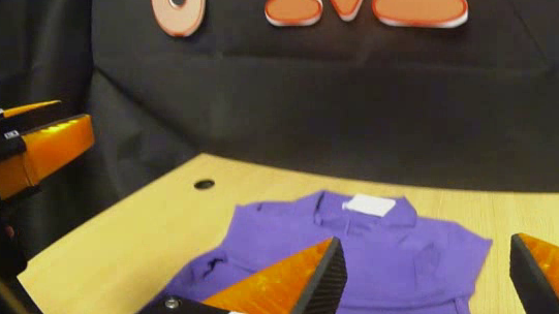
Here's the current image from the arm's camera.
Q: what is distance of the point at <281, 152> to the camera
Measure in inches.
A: 30.5 in.
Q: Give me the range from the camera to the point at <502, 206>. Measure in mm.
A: 525 mm.
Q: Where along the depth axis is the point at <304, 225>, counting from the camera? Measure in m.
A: 0.575 m.
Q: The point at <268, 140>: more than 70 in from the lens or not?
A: Nope.
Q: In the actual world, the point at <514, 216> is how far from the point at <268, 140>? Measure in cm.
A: 54.8 cm.
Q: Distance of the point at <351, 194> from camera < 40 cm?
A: Nope.
